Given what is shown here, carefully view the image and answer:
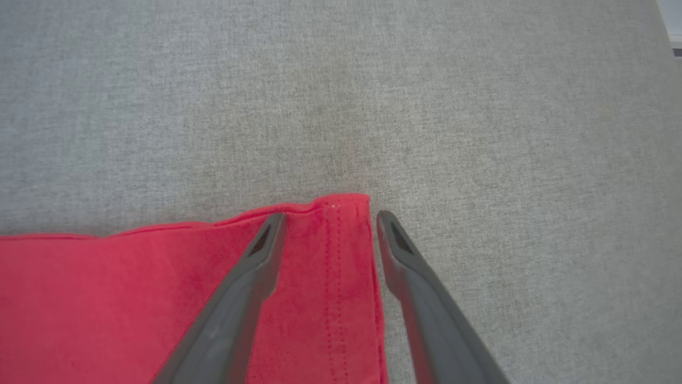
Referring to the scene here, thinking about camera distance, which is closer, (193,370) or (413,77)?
(193,370)

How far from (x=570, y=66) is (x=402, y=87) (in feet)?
0.414

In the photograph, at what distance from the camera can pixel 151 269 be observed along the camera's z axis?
0.109 metres

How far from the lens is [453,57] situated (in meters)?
0.156

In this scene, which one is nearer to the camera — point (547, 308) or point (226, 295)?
point (226, 295)

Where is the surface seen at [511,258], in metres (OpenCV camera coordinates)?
(0.098, 0.038, 0.145)

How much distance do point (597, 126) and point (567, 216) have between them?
0.229ft

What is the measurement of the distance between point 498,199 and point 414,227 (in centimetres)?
5.5

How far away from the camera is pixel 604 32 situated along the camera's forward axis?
179 millimetres

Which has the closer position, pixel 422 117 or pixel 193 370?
pixel 193 370

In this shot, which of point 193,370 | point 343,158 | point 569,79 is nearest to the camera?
point 193,370

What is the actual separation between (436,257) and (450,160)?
55mm

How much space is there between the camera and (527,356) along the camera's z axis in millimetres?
139

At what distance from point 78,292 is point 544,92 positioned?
268 mm

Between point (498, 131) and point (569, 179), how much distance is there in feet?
0.185

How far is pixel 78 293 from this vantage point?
101 millimetres

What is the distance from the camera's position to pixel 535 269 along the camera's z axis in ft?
0.480

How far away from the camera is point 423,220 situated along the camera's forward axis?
139 millimetres

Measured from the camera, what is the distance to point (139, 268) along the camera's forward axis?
108 mm

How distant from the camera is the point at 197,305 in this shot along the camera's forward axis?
0.367ft

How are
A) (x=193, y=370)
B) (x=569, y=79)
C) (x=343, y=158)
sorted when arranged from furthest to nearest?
(x=569, y=79) > (x=343, y=158) > (x=193, y=370)

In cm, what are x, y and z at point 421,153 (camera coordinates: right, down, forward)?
(4.6, -2.1, 14.5)

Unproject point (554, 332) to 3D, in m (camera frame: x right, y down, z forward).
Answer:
(0.125, 0.081, 0.143)
